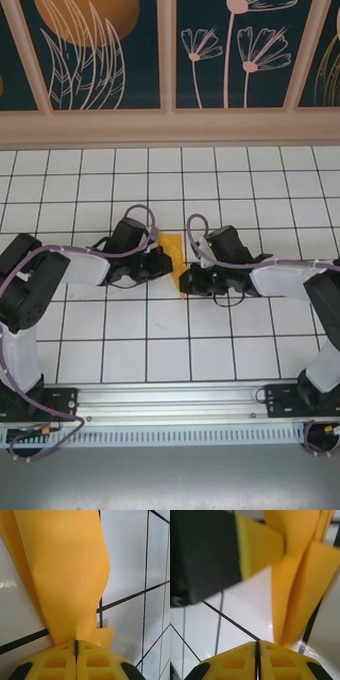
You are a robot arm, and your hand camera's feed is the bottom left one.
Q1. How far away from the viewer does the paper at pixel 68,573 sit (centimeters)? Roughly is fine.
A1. The paper at pixel 68,573 sits about 8 cm away.

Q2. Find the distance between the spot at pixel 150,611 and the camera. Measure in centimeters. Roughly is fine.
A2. Its depth is about 22 cm.

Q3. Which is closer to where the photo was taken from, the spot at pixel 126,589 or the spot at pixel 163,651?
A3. That's the spot at pixel 126,589.

